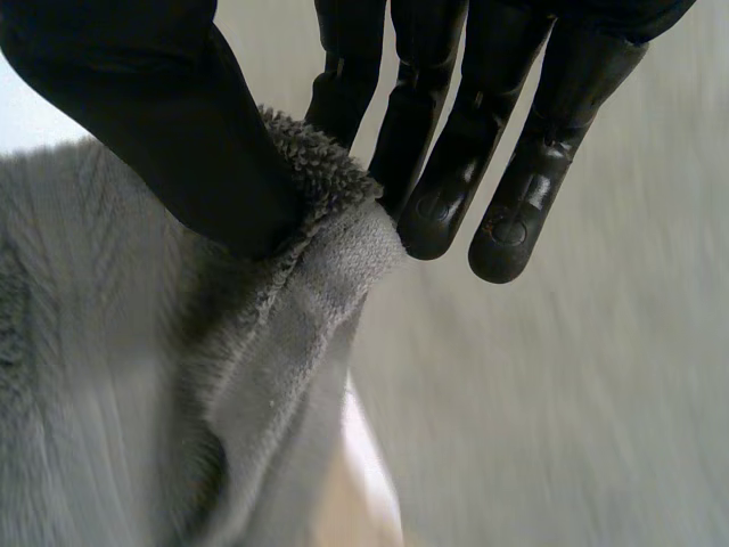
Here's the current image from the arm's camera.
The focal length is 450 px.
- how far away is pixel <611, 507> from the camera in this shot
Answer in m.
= 0.560
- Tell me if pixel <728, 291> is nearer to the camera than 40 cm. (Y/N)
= N
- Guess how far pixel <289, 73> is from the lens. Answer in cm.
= 66.2
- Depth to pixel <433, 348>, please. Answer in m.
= 0.616
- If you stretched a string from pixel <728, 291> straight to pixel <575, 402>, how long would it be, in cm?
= 21.8
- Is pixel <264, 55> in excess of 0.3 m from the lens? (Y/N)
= Y
